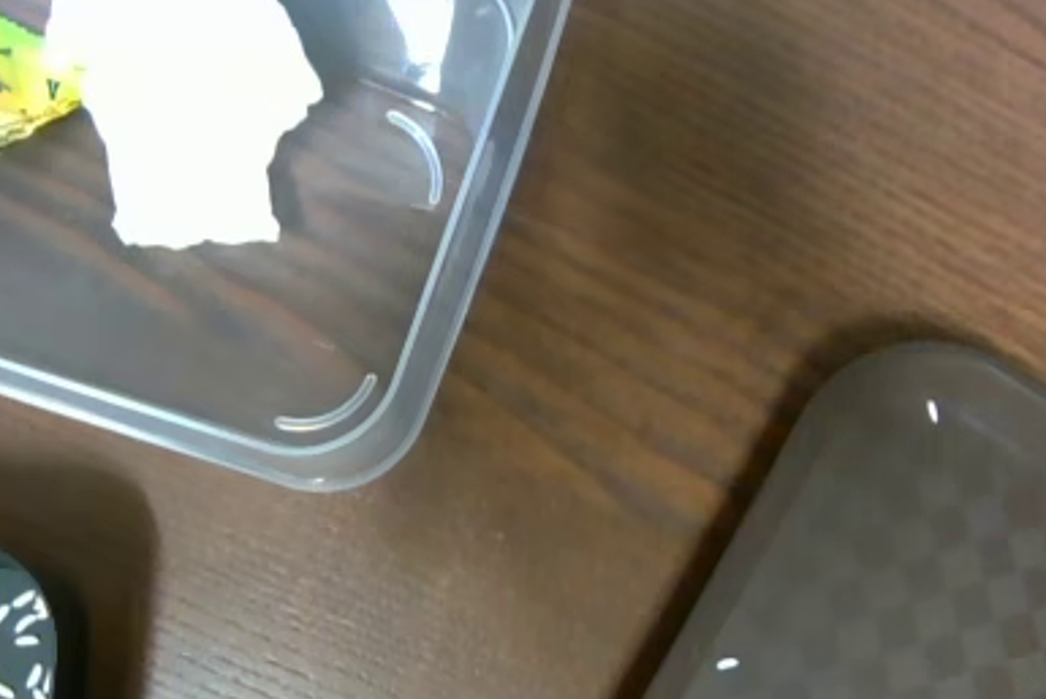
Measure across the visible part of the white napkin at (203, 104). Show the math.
Physical size ≈ 6.1 cm
Edges: (85, 104), (311, 104)
Apparent size = 311 − 85 = 226 px
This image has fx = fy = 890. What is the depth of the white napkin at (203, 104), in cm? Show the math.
Depth = focal length × physical size / apparent size = 890 × 6.1 / 226 = 24.0 cm
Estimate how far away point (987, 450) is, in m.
0.272
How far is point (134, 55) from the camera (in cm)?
22.5
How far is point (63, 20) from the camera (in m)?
0.225
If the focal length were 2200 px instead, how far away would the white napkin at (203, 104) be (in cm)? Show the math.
Depth = focal length × physical size / apparent size = 2200 × 6.1 / 226 = 59.4 cm
